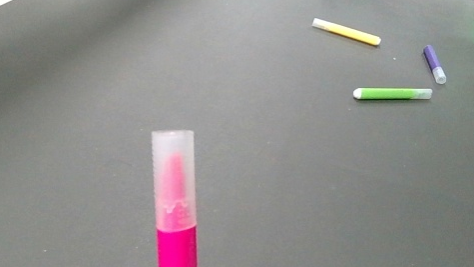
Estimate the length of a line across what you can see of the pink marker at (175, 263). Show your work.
Real size ≈ 1.4 cm
Edges: (157, 264), (196, 263)
Size in pixels = √((196 - 157)² + (264 - 263)²) = 39 px
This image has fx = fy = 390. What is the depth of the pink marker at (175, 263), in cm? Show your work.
Distance from the camera = focal length × real size / size in pixels = 390 × 1.4 / 39 = 14.0 cm
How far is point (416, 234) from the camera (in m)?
0.386
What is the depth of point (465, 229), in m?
0.399
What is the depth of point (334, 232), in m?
0.375
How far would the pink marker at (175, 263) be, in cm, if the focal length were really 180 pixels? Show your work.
Distance from the camera = focal length × real size / size in pixels = 180 × 1.4 / 39 = 6.5 cm
